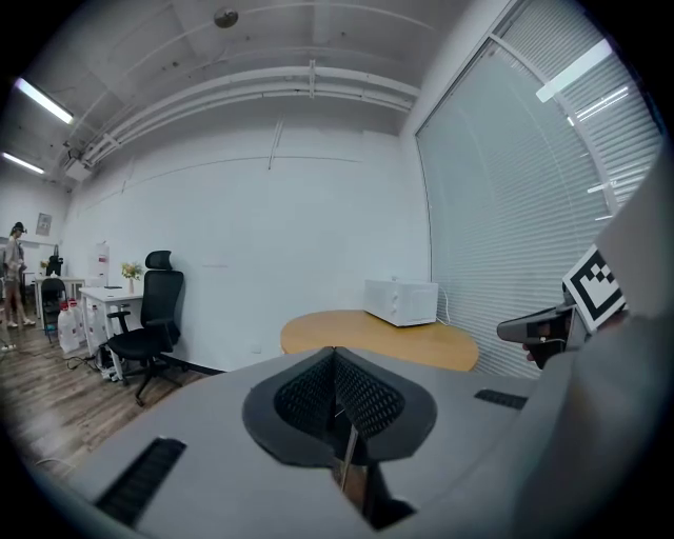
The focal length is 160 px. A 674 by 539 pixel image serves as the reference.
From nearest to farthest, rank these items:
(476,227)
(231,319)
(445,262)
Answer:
1. (476,227)
2. (445,262)
3. (231,319)

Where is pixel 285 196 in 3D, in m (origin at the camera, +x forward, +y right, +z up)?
(1.196, -0.400, 0.623)

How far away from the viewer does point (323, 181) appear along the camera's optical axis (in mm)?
1223

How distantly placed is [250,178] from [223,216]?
15.86 inches

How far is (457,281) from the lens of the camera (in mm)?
816

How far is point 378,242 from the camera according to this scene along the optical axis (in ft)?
4.072

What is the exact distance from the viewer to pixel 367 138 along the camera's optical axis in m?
1.268

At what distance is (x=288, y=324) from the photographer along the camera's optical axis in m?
0.788

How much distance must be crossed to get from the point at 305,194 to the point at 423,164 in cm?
99.7

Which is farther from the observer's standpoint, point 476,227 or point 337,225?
point 337,225

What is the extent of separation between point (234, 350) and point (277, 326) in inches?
18.18

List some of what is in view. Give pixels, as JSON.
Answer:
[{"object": "black chair", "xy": [156, 306]}]

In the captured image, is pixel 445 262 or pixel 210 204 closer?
pixel 445 262

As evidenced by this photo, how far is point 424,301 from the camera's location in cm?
78.9

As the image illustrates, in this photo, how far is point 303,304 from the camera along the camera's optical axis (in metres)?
1.184

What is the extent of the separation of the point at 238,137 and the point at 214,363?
2215 mm

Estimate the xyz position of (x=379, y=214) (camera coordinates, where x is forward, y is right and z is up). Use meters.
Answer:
(1.249, 0.373, 0.484)

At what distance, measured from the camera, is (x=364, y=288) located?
120.8 centimetres
